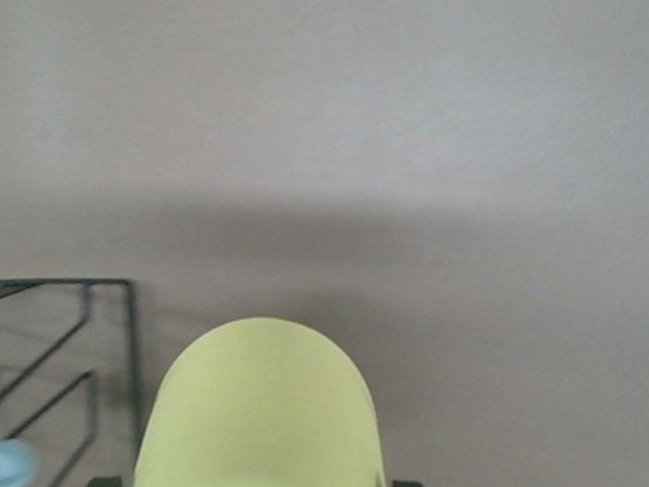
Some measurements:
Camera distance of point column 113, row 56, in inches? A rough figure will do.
That's 15 in.
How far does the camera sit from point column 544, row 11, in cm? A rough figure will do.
Approximately 36 cm.
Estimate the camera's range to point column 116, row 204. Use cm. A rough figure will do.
Point column 116, row 204 sits about 38 cm away.
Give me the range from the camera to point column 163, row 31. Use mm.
Maybe 368 mm.
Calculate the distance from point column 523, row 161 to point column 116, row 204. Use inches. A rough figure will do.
roughly 9 in
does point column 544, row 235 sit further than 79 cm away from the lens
No
